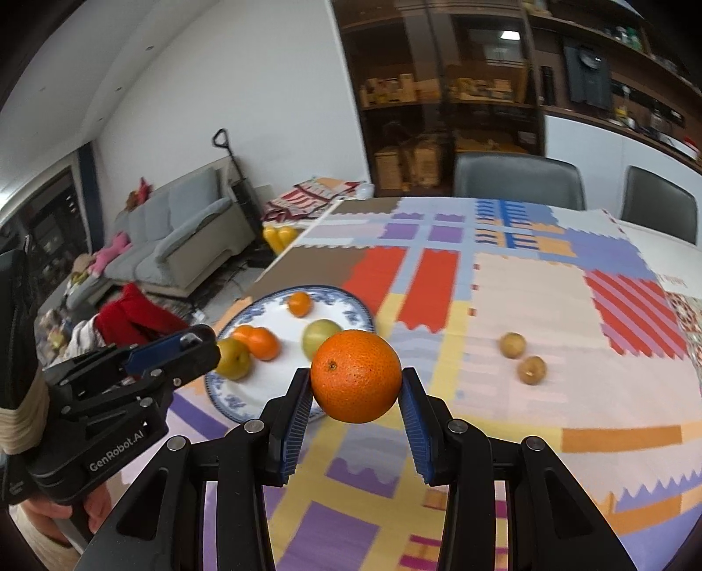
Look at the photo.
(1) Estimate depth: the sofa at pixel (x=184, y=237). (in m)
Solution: 1.495 meters
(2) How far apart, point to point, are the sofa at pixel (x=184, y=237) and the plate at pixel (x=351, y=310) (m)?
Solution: 1.671 meters
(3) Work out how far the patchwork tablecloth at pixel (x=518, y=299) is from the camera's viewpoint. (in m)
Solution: 0.305 meters
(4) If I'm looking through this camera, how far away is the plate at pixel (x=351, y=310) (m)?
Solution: 0.335 meters
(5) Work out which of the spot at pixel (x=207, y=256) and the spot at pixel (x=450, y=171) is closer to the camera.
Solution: the spot at pixel (x=450, y=171)
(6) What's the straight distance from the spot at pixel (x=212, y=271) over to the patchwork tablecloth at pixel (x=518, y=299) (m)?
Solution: 2.021 meters
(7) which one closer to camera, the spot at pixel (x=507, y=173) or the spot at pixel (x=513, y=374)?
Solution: the spot at pixel (x=513, y=374)
